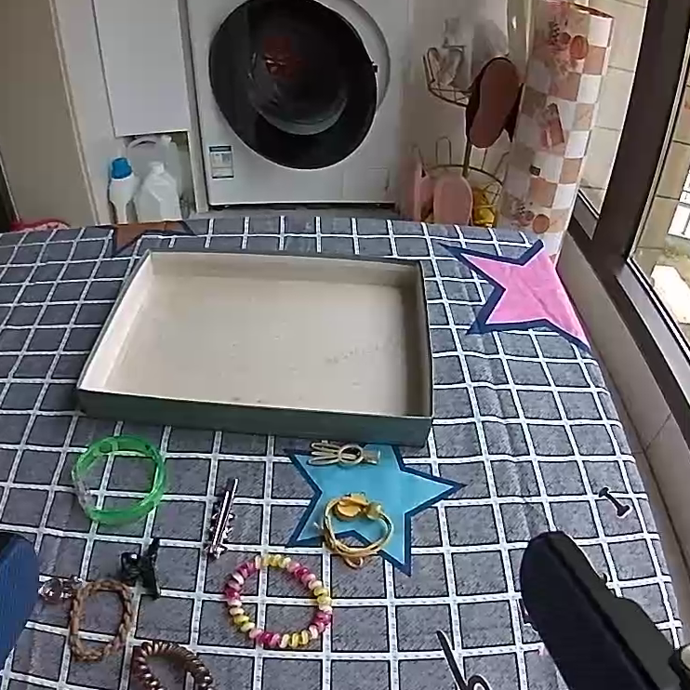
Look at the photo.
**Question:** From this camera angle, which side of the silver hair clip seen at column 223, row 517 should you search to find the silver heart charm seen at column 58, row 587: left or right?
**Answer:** left

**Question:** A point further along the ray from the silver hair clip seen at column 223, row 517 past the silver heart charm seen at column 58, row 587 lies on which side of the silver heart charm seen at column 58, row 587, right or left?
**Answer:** left

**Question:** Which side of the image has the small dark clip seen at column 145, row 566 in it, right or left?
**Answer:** left

